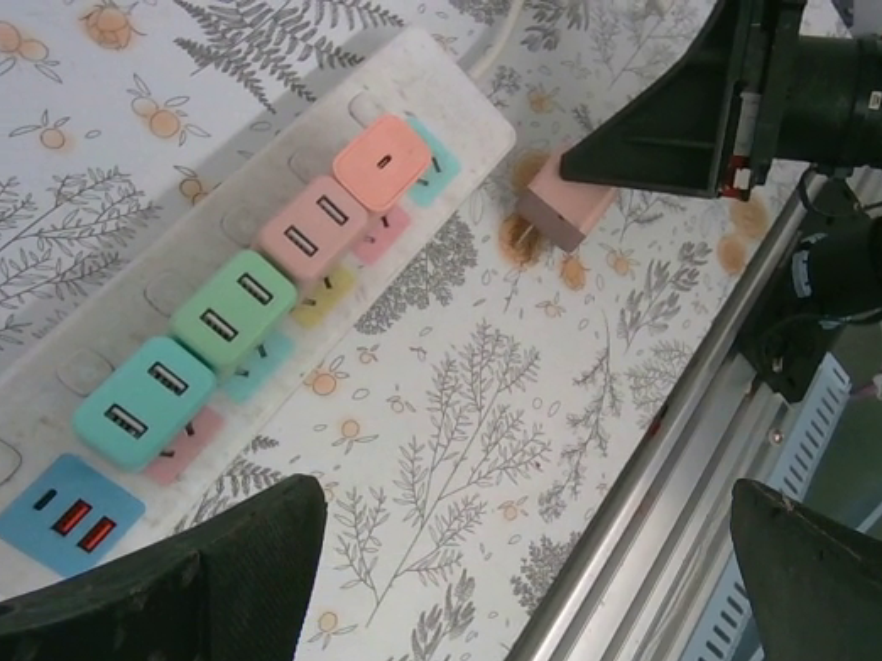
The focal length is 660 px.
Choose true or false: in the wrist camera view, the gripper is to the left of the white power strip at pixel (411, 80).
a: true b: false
b
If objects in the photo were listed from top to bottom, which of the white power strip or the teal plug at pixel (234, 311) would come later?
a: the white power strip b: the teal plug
b
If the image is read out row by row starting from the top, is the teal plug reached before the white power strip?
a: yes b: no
b
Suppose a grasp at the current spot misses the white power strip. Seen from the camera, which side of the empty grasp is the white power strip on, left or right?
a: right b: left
b
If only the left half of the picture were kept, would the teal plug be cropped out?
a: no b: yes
a
